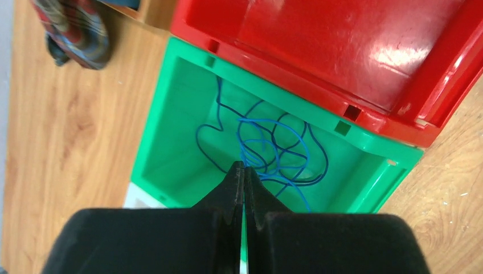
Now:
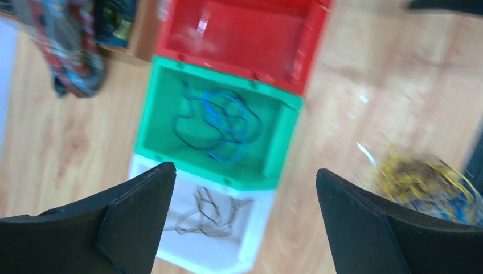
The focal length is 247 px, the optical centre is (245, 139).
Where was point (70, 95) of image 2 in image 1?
[73, 61]
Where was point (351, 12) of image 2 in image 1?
out of view
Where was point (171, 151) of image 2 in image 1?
[184, 183]
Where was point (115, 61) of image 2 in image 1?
[128, 23]
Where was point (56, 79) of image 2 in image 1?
[50, 40]
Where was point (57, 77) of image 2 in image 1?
[51, 38]
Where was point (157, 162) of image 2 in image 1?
[160, 203]
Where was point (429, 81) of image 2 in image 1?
out of view
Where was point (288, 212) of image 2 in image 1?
out of view
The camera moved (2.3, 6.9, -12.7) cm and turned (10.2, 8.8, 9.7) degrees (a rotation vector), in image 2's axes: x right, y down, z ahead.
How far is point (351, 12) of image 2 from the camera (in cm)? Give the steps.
Match in image 1: out of view, so can't triangulate
Depth ~ 31.1 cm
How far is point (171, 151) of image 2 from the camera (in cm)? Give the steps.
Match in image 1: (184, 183)
Lens distortion: small
With the camera's turn undone = (184, 183) rotated by (-10.2, -8.8, -9.7) degrees = (151, 248)
Shift in y = 248 - 151 = 97 px
Pixels from centre = 248 - 139 = 109 px
Depth = (focal length * move down - pixels from centre * move ahead) / shift = (247 * 6.9 - 109 * (-12.7)) / 97 = (1704.3 - (-1384.3)) / 97 = 3088.6 / 97 = 31.8 cm
